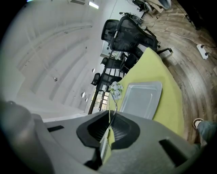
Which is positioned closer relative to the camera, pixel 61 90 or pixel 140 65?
pixel 140 65

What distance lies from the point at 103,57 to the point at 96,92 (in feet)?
18.702

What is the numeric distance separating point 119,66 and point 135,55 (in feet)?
1.995

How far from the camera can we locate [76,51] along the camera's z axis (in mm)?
3020

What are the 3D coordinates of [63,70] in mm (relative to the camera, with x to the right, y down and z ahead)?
(-2929, -983, 2559)

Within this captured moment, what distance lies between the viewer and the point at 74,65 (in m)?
3.535

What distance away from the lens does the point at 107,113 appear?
0.095 m

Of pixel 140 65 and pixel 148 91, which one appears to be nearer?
pixel 148 91

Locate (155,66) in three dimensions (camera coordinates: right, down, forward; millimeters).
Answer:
(196, -85, 167)

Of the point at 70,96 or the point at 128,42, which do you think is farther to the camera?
the point at 70,96

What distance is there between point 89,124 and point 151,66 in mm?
296

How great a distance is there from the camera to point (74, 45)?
8.303 feet

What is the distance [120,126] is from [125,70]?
125.8cm

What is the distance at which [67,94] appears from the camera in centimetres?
354.2

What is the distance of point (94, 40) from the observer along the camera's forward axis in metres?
4.105

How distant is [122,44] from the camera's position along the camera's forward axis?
24.81 inches

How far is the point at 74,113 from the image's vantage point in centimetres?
310.0
